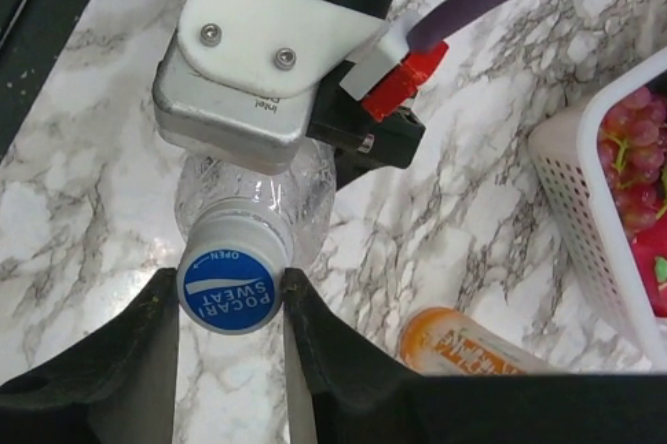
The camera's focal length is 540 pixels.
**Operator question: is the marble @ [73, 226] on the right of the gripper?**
no

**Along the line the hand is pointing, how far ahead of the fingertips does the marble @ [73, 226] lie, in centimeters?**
Close to 15.9 centimeters.

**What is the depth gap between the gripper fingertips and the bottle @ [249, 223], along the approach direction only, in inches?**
About 0.5 inches.

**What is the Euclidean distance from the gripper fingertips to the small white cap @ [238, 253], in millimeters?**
approx 13 millimeters

